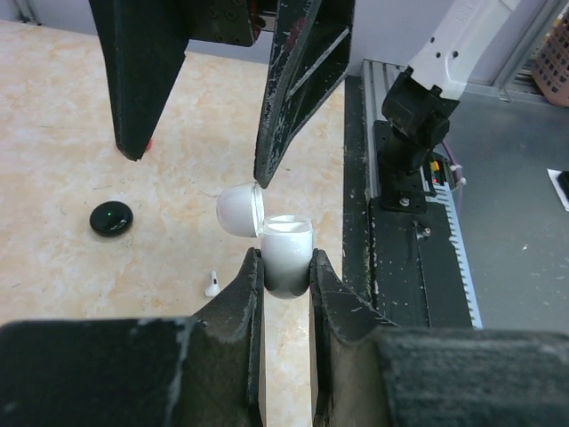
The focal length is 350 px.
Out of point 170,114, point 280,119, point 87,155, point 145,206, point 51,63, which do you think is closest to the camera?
point 280,119

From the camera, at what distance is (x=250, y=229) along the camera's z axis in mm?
132

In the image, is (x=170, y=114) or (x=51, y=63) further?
(x=51, y=63)

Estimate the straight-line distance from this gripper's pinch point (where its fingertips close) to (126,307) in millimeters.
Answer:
298

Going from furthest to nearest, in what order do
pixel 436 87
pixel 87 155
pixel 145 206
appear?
pixel 87 155 → pixel 145 206 → pixel 436 87

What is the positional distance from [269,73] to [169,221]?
35.8cm

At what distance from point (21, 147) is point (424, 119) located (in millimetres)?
556

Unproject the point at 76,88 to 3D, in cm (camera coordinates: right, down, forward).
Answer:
(-36.0, -21.3, 58.2)

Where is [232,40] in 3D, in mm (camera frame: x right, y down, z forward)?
(-30, -91, 180)

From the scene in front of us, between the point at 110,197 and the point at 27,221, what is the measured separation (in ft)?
0.321

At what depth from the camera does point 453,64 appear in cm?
40.2

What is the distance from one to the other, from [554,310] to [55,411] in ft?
1.778

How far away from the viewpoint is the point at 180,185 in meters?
0.484

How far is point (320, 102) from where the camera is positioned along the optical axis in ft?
0.543

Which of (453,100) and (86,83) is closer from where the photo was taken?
(453,100)

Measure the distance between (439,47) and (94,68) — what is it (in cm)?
57.5

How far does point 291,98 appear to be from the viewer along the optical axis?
140mm

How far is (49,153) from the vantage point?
0.490 m

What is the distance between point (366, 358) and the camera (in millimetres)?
40

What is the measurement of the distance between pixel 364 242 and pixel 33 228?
42.0 centimetres

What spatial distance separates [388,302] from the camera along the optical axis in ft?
1.358

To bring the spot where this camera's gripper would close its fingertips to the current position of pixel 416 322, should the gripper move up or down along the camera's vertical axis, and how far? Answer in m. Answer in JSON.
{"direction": "down", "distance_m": 0.107}

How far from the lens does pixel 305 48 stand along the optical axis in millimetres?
137

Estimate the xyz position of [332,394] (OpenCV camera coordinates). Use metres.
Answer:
(0.008, 0.033, 0.064)

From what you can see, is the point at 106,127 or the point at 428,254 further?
the point at 106,127

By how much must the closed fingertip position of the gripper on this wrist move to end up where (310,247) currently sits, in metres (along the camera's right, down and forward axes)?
(0.007, -0.007, -0.019)

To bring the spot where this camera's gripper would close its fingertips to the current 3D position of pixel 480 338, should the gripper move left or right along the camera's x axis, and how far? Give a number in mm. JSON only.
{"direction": "right", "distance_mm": 18}
